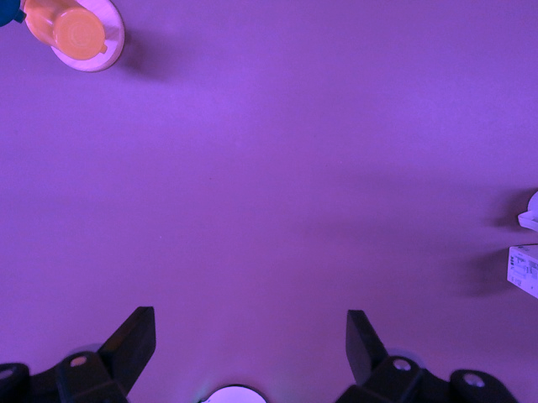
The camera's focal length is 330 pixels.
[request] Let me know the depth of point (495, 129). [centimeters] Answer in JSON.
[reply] {"answer_cm": 57.0}
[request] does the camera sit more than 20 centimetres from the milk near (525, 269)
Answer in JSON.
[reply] {"answer": true}
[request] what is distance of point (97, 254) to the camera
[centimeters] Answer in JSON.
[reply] {"answer_cm": 64.9}
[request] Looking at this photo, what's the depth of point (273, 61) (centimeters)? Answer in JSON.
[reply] {"answer_cm": 55.8}
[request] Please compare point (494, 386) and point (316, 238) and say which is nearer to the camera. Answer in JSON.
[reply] {"answer": "point (494, 386)"}
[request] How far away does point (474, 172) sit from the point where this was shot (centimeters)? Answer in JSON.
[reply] {"answer_cm": 58.8}
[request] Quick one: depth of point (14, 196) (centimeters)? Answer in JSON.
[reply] {"answer_cm": 62.7}
